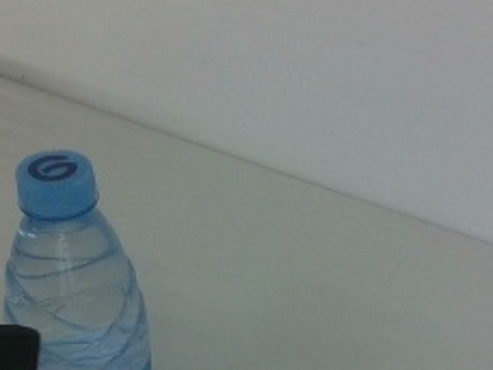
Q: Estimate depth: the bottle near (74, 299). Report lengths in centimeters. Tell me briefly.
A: The range from the camera to the bottle near (74, 299) is 41.5cm.
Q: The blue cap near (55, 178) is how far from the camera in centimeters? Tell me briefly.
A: Along the camera's viewing axis, the blue cap near (55, 178) is 39.2cm out.
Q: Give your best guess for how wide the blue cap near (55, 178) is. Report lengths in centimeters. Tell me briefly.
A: The blue cap near (55, 178) is approximately 3.1cm in width.
